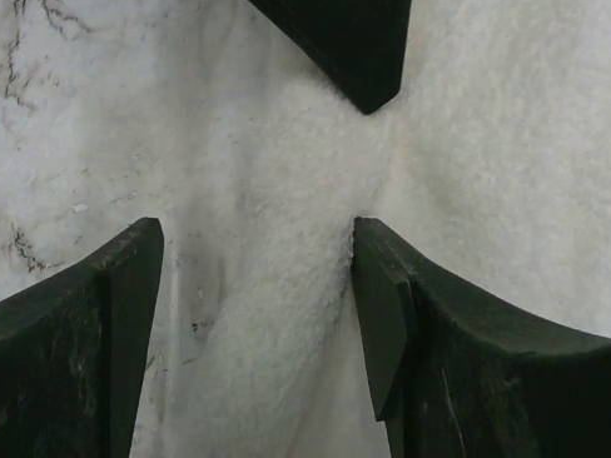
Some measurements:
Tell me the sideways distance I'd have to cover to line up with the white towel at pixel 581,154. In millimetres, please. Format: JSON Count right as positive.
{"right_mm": 90}
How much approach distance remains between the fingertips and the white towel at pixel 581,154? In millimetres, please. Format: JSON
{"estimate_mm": 15}
